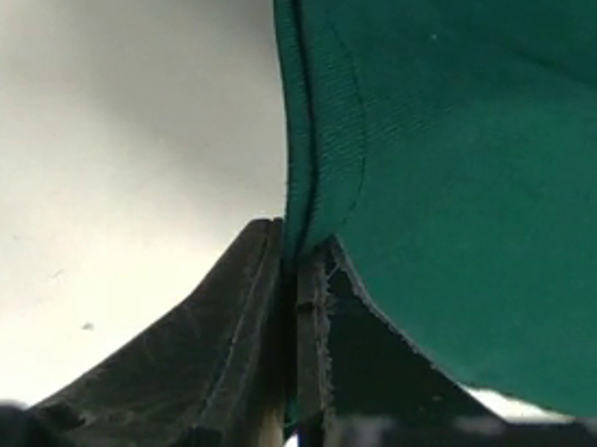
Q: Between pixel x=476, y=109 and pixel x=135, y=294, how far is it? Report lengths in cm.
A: Approx. 13.0 centimetres
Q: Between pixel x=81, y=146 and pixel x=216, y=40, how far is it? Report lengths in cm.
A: Approx. 5.4 centimetres
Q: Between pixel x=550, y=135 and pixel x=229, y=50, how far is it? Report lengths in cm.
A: Approx. 10.7 centimetres
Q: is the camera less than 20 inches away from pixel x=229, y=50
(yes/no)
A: Yes
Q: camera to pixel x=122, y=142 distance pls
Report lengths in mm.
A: Approx. 301 millimetres
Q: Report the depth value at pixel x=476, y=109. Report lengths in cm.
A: Approx. 28.6 centimetres
